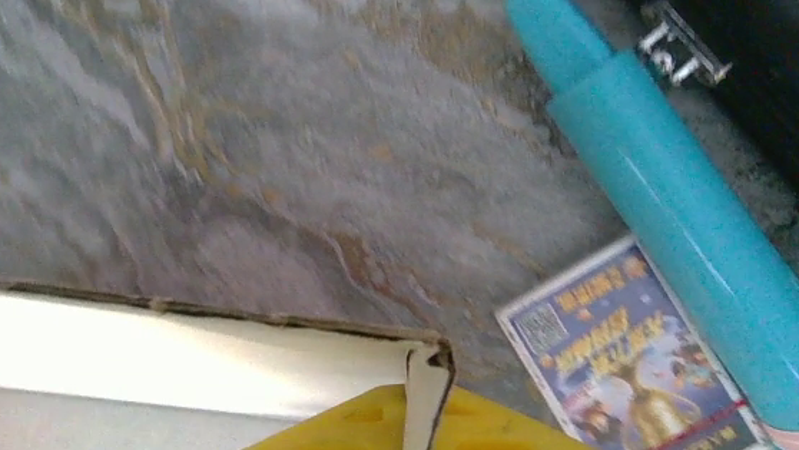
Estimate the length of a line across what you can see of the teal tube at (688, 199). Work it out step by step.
Actual size ≈ 3.1 cm
Edges: (637, 235), (721, 176)
Apparent size = √((721 - 637)² + (235 - 176)²) = 103 px
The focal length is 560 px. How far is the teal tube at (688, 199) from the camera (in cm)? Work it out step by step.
Depth = focal length · actual size / apparent size = 560 · 3.1 / 103 = 16.9 cm
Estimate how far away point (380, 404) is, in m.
0.084
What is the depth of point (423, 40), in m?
0.220
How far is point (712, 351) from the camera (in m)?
0.195
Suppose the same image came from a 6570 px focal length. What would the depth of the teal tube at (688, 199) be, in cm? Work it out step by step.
Depth = focal length · actual size / apparent size = 6570 · 3.1 / 103 = 197.7 cm
